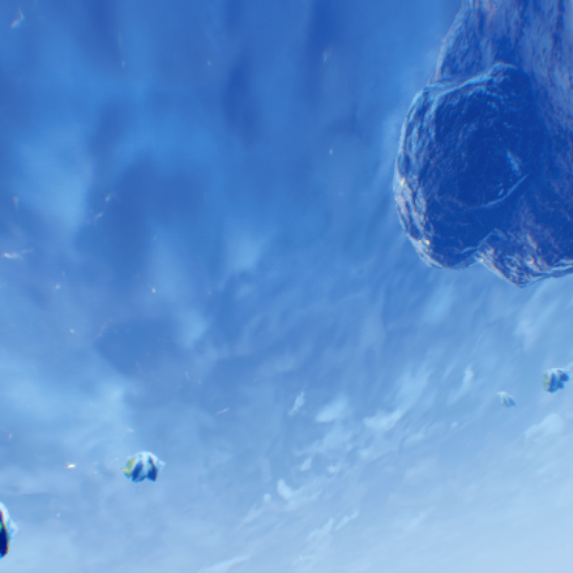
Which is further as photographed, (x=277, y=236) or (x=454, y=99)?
(x=277, y=236)

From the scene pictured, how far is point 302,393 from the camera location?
1494 centimetres

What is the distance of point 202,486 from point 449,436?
1261 cm

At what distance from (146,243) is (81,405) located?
590 cm

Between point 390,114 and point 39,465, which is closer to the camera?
point 390,114

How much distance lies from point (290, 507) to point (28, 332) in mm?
15974

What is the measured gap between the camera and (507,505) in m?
32.1

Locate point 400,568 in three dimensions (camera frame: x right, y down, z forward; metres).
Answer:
(10.53, 26.20, 35.46)

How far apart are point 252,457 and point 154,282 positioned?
9.63 meters

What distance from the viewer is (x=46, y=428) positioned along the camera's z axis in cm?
1262

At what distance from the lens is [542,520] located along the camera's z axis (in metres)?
39.3

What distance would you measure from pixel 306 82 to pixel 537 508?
43.0 meters

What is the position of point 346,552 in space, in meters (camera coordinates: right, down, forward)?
(4.37, 19.40, 28.15)

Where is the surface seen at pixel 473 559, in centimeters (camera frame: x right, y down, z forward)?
(2070, 3029, 4203)

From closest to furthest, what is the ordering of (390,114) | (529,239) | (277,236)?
(529,239), (390,114), (277,236)

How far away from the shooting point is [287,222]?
34.5 feet

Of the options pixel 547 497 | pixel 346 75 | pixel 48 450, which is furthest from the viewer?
pixel 547 497

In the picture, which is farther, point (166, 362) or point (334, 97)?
point (166, 362)

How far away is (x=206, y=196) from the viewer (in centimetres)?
961

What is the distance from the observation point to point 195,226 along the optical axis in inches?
392

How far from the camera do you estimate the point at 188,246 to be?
1021 centimetres

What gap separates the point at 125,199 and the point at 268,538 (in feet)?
69.3

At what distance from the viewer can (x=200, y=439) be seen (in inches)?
590
